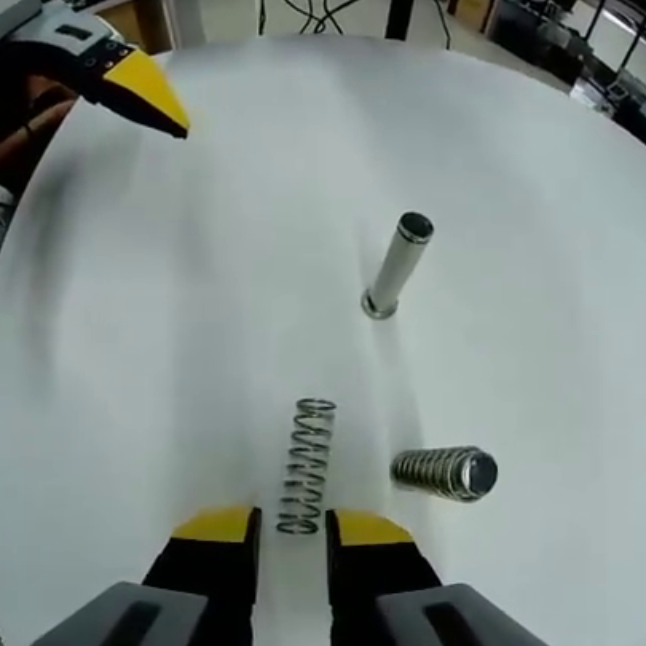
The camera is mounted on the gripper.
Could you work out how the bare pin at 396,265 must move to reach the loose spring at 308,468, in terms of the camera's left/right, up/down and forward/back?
left by 3 centimetres, down by 8 centimetres and forward by 2 centimetres
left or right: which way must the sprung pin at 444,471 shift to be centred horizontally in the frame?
left
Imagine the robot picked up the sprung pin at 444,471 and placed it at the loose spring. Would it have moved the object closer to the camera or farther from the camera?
farther
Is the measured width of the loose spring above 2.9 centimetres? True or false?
false
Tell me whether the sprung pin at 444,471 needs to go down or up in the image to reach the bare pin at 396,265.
up
